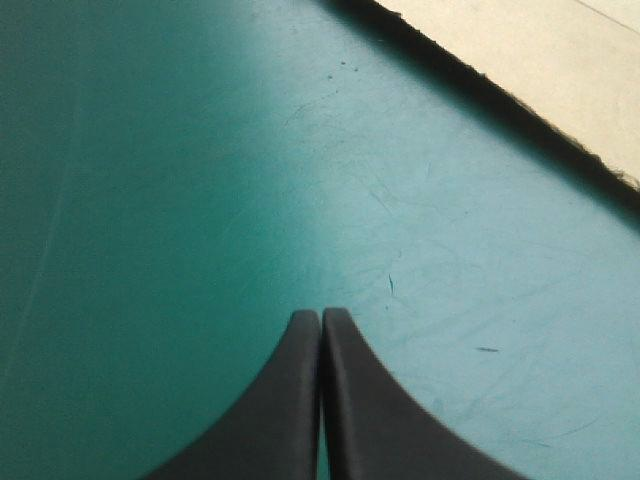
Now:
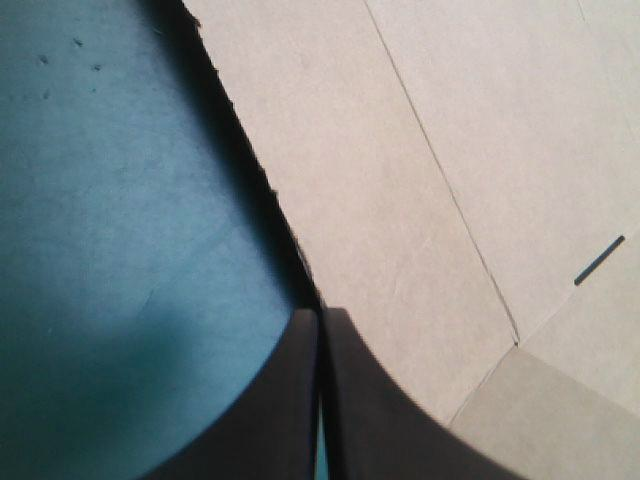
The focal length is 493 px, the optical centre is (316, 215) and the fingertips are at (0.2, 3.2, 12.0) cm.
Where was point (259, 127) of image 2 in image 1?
[457, 47]
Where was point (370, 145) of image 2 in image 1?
[550, 31]
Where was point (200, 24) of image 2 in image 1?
[400, 13]
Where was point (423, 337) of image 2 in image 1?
out of view
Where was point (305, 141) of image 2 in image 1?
[495, 44]
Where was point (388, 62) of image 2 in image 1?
out of view
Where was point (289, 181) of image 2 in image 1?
[492, 66]
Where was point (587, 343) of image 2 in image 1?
out of view
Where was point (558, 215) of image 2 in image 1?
out of view
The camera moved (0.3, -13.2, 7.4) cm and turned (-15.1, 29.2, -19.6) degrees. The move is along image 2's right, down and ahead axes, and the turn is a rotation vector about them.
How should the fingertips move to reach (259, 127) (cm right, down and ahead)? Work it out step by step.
Match in image 1: (457, 47)
Lens distortion: small
With the camera's turn undone = (457, 47) rotated by (15.1, -29.2, 19.6) degrees = (282, -84)
Parallax in y = -84 - 127 = -211 px
Pixels from centre = -84 - 215 = -299 px
Depth = (focal length * move down - pixels from centre * move ahead) / parallax = (493 * (-13.2) - (-299) * 7.4) / (-211) = (-6507.6 - (-2212.6)) / (-211) = -4295 / (-211) = 20.4 cm
Right of the camera = (x - centre x) * depth / focal length = (259 - 316) * 20.4 / 493 = -2.4 cm
Down from the camera = (y - centre y) * depth / focal length = (127 - 215) * 20.4 / 493 = -3.6 cm
Offset = (right, down, depth) - fingertips = (-2.4, -3.6, 20.4) - (0.2, 3.2, 12.0) = (-2.6, -6.8, 8.4) cm
Between the fingers? no
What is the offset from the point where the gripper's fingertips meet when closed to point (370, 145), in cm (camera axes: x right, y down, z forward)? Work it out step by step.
Match in image 1: (550, 31)
Lens distortion: small
With the camera's turn undone = (550, 31) rotated by (15.1, -29.2, 19.6) degrees = (365, -48)
Parallax in y = -48 - 145 = -193 px
Pixels from centre = -48 - 215 = -263 px
Depth = (focal length * move down - pixels from centre * move ahead) / parallax = (493 * (-13.2) - (-263) * 7.4) / (-193) = (-6507.6 - (-1946.2)) / (-193) = -4561.4 / (-193) = 23.6 cm
Right of the camera = (x - centre x) * depth / focal length = (370 - 316) * 23.6 / 493 = 2.6 cm
Down from the camera = (y - centre y) * depth / focal length = (145 - 215) * 23.6 / 493 = -3.4 cm
Offset = (right, down, depth) - fingertips = (2.6, -3.4, 23.6) - (0.2, 3.2, 12.0) = (2.4, -6.6, 11.6) cm
Between the fingers? no
